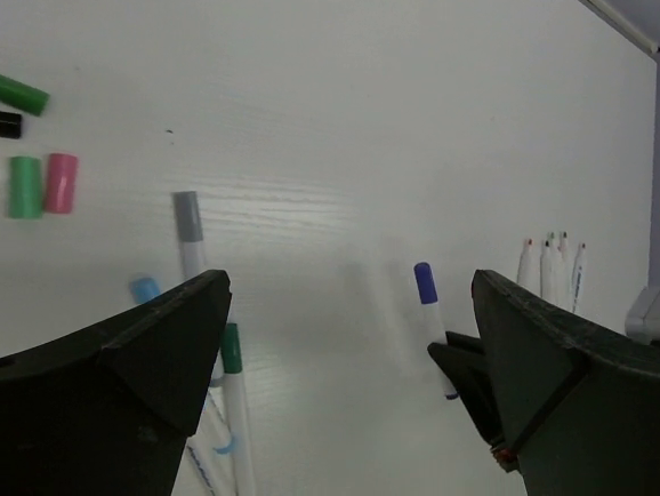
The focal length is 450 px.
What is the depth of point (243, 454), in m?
0.29
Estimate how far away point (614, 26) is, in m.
0.66
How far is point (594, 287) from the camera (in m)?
0.61
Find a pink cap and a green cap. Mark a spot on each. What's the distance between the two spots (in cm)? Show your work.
Pink cap: pixel (61, 165), depth ≈ 22.4 cm
Green cap: pixel (25, 169), depth ≈ 21.5 cm
Offset across the image ≈ 1.2 cm
Depth offset = 22.4 − 21.5 = 0.9 cm
Total distance = √(offset across the image² + depth offset²) = √(1.2² + 0.9²) = 1.5 cm
